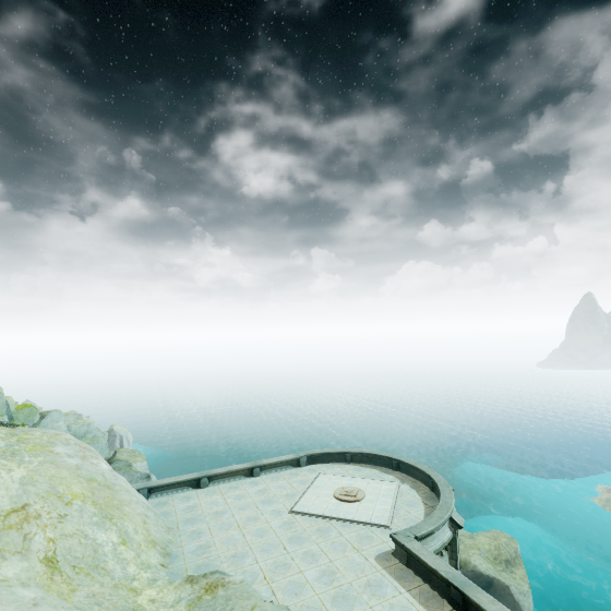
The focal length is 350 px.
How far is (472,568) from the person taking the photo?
25025 mm

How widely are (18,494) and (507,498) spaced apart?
54290 mm

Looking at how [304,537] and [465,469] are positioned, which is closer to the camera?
[304,537]

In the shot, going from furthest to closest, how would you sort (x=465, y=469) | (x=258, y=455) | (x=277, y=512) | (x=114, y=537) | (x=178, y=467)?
(x=258, y=455) → (x=178, y=467) → (x=465, y=469) → (x=277, y=512) → (x=114, y=537)

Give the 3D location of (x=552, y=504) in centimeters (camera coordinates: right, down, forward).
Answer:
(2999, 2421, 4250)

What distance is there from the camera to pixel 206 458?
73247 millimetres

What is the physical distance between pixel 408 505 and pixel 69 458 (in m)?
18.9

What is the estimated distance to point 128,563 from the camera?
1495cm

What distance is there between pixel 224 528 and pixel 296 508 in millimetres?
4145

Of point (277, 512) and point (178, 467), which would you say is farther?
point (178, 467)

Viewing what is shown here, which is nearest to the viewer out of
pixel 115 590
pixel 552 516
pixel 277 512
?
pixel 115 590

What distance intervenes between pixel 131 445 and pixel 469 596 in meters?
66.8

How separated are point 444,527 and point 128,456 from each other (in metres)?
21.9

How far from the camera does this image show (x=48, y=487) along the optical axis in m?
15.6

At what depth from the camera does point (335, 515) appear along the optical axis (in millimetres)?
19594

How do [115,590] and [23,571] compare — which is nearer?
[23,571]

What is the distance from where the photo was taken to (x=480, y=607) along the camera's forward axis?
1201cm

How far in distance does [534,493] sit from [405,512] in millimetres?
37074

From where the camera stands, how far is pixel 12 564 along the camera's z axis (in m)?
12.1

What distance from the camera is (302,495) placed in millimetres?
21993

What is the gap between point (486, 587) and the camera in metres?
24.7

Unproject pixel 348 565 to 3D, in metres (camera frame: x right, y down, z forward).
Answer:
(1.92, 11.53, 15.57)

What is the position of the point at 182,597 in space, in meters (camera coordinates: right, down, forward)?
(-4.74, 11.30, 13.64)
